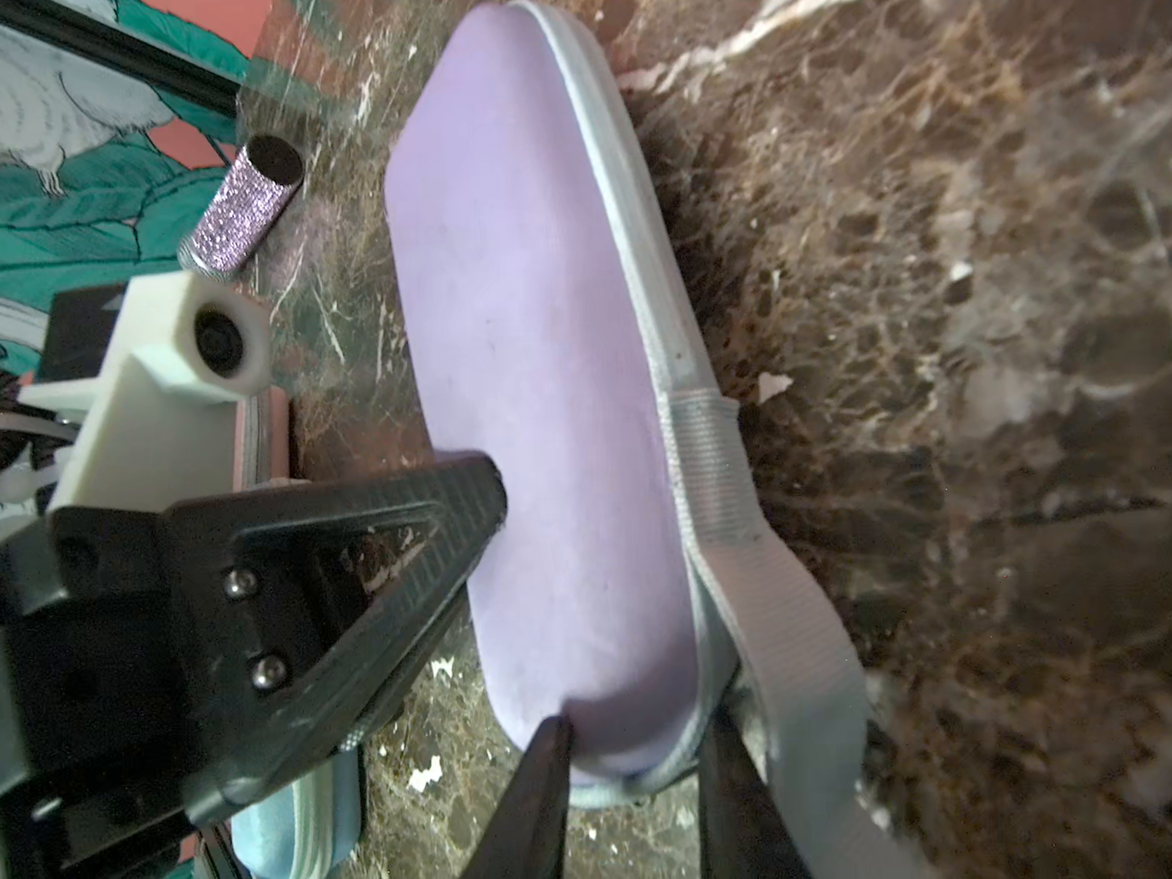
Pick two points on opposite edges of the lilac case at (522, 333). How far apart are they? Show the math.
Real size ≈ 16.6 cm
Edge pixels: (454, 34), (625, 776)
Size in pixels = √((625 − 454)² + (776 − 34)²) = 761 px
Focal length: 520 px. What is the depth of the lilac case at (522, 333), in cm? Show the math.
Depth = focal length × real size ÷ size in pixels = 520 × 16.6 ÷ 761 = 11.3 cm
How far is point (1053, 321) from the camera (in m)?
0.080
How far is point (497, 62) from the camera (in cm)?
12.2
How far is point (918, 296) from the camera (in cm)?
9.4
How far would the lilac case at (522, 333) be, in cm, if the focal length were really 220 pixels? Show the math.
Depth = focal length × real size ÷ size in pixels = 220 × 16.6 ÷ 761 = 4.8 cm
